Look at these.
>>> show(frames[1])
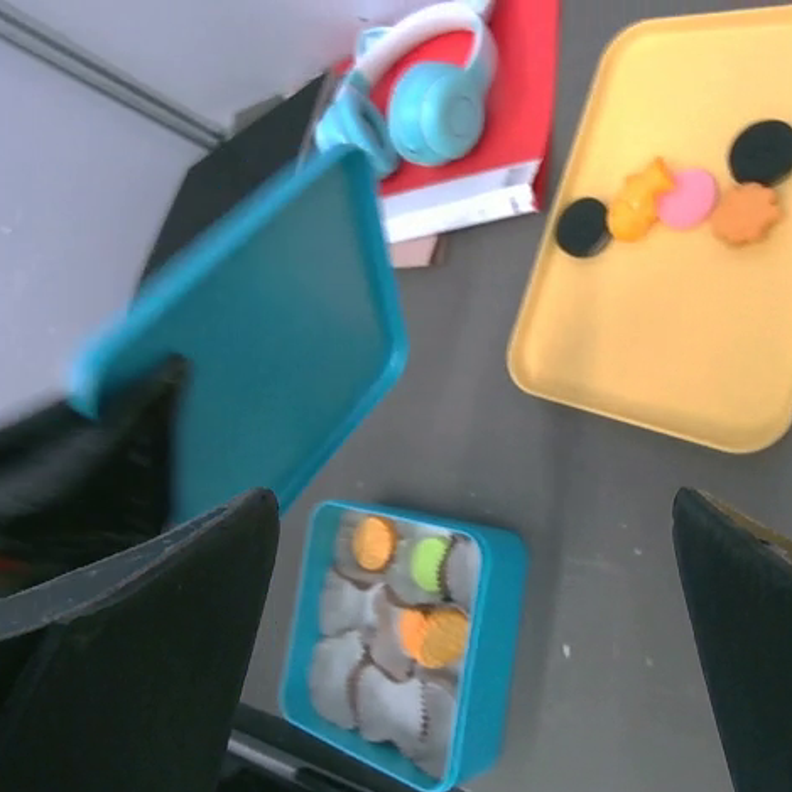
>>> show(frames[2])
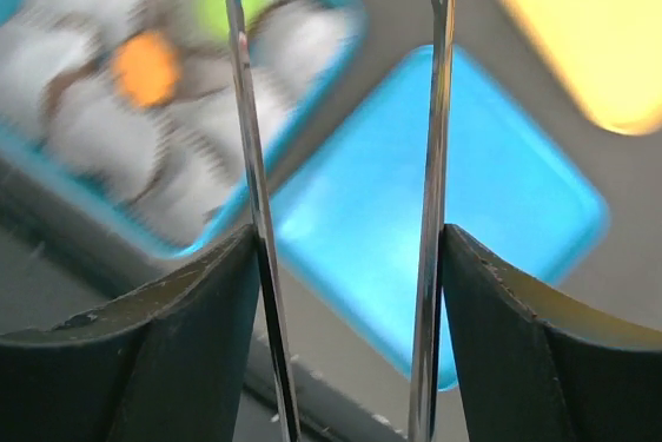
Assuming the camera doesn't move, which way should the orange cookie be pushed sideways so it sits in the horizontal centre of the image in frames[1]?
Left

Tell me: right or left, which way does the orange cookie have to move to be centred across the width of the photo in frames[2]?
Right

